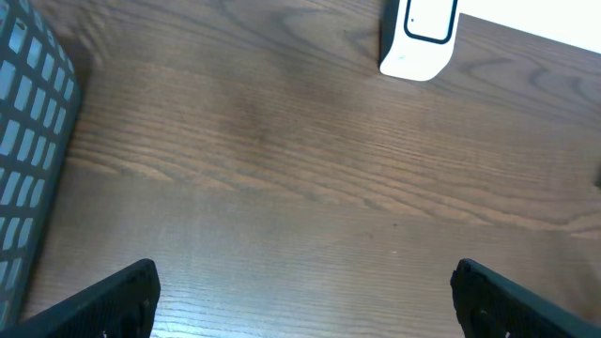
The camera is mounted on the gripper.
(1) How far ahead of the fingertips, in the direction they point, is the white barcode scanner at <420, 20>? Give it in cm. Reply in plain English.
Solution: Looking down the gripper's axis, the fingertips are behind the white barcode scanner at <420, 20> by 37.6 cm.
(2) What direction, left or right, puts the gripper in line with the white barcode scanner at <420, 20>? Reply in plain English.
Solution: The white barcode scanner at <420, 20> is positioned to the gripper's right.
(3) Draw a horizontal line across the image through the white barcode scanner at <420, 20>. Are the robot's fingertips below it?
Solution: Yes.
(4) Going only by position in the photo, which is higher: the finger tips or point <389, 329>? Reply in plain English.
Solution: The finger tips are higher in the photo.
